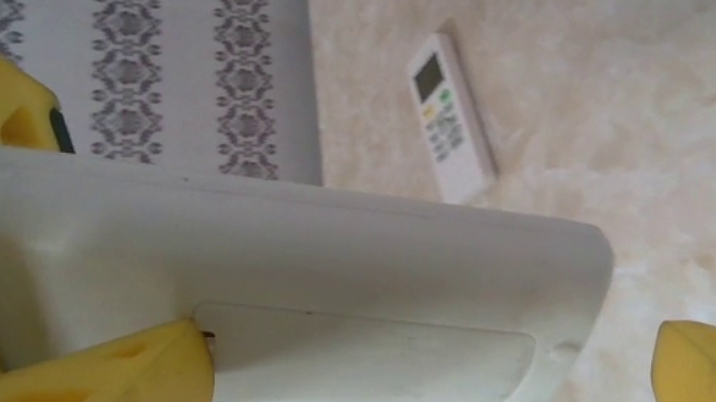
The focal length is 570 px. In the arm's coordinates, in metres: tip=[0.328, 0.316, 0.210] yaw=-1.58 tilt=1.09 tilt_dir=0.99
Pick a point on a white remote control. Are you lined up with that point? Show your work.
White remote control: pixel (451, 128)
Going straight down, the gripper lands at: (473, 342)
Gap right in the picture ≈ -0.268 m
Gap up in the picture ≈ 0.056 m
Picture right, in the arm's axes = (cos(yaw), sin(yaw)) = (cos(-1.58), sin(-1.58)) = (-0.009, -1.000)
Picture up, in the arm's axes = (-sin(yaw), cos(yaw)) = (1.000, -0.009)
Move = gap right × picture right + gap up × picture up = -0.268 × (-0.009, -1.000) + 0.056 × (1.000, -0.009) = (0.058, 0.267) m
New position = tip + move = (0.328, 0.316) + (0.058, 0.267) = (0.386, 0.583) m
Distance to move = √(0.058² + 0.267²) = 0.273 m
Lined up (within 0.02 m)? 0.273 ≥ 0.02, so no
